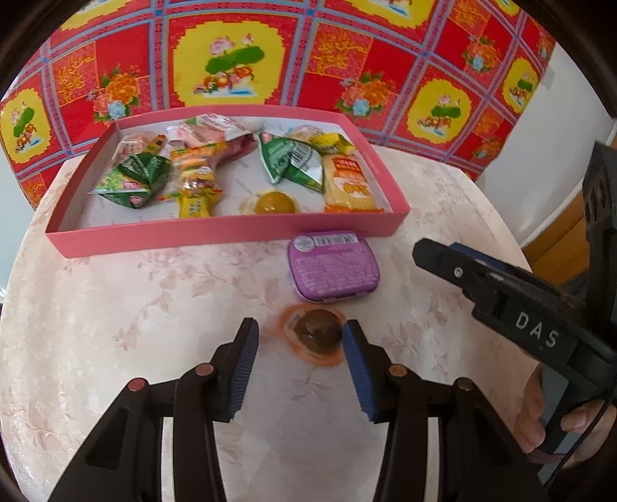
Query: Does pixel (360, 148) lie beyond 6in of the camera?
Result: Yep.
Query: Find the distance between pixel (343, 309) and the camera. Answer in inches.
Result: Approximately 5.8in.
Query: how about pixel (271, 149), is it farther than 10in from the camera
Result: Nope.
